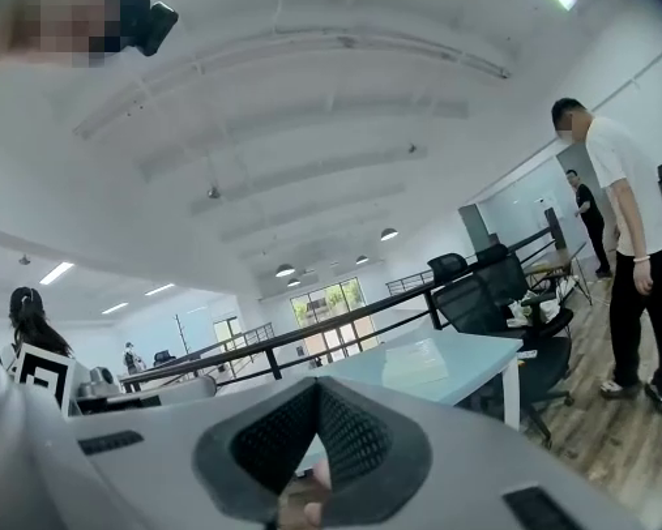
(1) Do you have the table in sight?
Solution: Yes
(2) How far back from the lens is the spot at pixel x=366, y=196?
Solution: Roughly 567 centimetres
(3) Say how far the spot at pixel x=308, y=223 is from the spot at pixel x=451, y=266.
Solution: Roughly 500 centimetres
